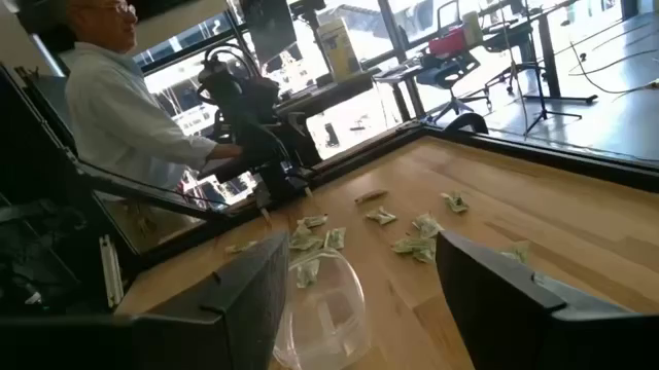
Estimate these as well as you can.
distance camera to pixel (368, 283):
39 cm
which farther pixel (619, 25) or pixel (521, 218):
pixel (619, 25)
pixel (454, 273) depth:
9 cm
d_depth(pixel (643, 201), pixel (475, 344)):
25 cm
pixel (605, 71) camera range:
317 cm
